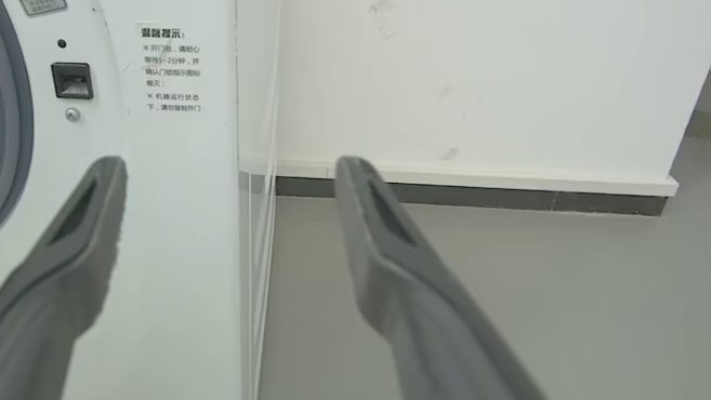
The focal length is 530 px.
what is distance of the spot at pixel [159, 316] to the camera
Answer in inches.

14.3in.

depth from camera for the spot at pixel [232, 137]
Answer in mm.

285mm.

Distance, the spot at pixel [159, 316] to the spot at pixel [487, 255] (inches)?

26.7in.

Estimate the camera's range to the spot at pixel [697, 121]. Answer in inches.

52.8in.

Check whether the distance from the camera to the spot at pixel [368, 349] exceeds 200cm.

No.

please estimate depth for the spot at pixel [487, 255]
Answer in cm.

95.0cm.

